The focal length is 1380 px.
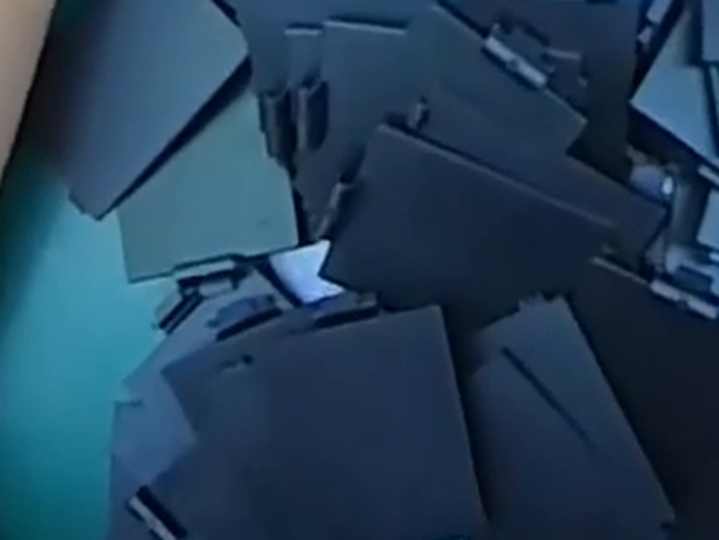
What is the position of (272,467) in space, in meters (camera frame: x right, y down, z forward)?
(-0.021, 0.049, 0.341)

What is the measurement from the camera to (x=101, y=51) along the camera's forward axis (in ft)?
1.20

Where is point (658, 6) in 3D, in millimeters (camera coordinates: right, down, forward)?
(66, -58, 307)

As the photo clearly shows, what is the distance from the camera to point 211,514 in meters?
0.35

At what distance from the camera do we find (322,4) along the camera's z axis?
1.062ft

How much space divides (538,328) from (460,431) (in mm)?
31

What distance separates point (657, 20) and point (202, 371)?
13.5 cm

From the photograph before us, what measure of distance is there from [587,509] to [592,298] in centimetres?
5.5

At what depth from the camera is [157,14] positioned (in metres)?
0.37

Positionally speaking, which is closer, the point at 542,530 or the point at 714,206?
the point at 714,206

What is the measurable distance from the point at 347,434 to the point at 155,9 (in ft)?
0.41

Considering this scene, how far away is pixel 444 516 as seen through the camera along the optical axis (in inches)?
13.60

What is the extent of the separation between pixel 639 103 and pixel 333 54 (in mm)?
71

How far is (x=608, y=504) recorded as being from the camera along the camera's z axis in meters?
0.34

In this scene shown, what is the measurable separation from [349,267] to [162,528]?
8.4 cm

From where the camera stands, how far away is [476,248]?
1.080ft

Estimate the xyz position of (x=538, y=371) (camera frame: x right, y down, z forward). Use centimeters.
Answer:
(4.3, 2.5, 33.3)

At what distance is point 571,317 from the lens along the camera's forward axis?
326 millimetres

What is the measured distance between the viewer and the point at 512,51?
30.6 centimetres
